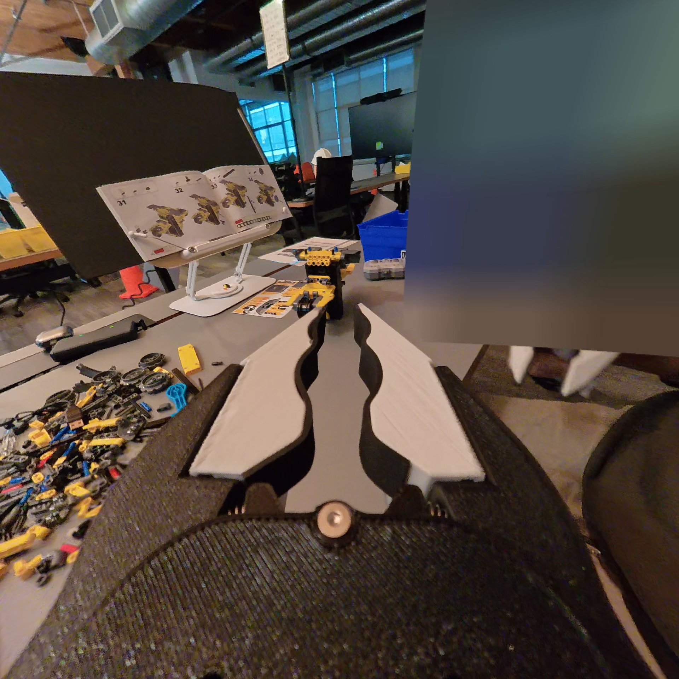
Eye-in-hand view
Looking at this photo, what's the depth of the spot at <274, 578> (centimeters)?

4.5

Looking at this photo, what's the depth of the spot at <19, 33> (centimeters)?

416.9

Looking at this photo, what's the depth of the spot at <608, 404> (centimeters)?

32.9

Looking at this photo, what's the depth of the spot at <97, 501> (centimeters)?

27.2

